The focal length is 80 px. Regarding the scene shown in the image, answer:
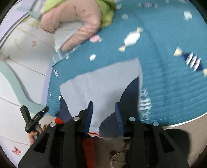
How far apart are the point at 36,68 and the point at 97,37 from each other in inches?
27.54

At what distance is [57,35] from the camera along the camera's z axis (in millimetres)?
493

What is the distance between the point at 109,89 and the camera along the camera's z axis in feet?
0.935

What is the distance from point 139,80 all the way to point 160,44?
0.172 m

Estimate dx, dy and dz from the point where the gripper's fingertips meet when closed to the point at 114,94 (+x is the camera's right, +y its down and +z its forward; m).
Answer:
(0.035, -0.002, 0.136)

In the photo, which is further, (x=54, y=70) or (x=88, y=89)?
(x=54, y=70)

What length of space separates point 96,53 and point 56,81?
0.448m

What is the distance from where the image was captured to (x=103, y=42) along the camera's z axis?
0.405m

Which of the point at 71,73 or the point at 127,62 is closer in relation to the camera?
the point at 127,62

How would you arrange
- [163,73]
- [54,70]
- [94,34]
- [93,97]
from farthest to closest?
[54,70], [94,34], [93,97], [163,73]

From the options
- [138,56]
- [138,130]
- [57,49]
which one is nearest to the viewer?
[138,130]

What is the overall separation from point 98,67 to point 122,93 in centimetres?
17.5

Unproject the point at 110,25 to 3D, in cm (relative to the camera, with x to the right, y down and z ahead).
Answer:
(4.7, -39.5, 42.9)

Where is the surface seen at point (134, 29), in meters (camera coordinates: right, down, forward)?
(0.156, -0.272, 0.305)

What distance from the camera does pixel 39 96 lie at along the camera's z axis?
608mm

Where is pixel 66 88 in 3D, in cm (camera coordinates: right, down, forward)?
(-20.5, 2.3, 41.2)

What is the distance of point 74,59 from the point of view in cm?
54.2

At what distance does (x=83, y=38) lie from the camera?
0.495 m

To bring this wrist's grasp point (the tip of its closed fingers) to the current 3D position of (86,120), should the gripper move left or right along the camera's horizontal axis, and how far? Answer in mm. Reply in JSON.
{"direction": "left", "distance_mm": 19}

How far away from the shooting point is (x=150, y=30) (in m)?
0.252

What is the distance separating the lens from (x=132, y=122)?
0.071m

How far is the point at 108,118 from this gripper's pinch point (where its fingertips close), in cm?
14.6

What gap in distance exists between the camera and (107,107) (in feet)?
0.875

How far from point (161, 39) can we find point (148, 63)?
0.129m

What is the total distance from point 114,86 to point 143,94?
0.102 meters

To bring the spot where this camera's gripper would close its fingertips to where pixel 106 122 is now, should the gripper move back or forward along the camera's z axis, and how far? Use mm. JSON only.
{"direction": "forward", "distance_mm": 123}

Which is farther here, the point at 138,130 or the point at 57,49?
the point at 57,49
